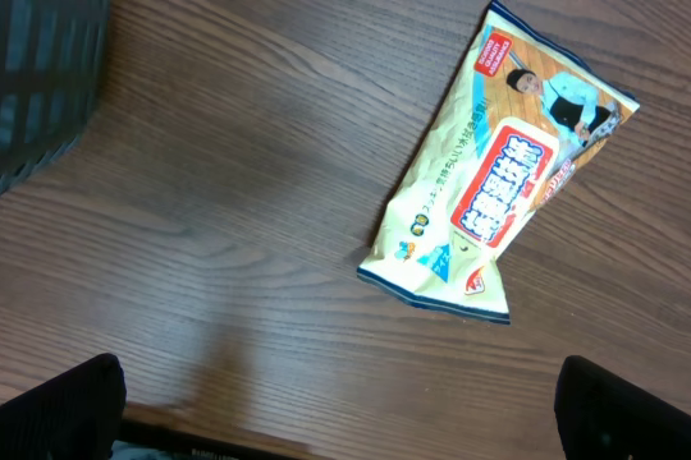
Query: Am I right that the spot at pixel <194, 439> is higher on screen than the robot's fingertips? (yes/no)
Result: no
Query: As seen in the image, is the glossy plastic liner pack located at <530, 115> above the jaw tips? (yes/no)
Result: yes
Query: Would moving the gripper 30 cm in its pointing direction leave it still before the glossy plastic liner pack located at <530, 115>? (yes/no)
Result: no
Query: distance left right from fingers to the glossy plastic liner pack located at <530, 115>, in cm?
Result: right 14.3 cm
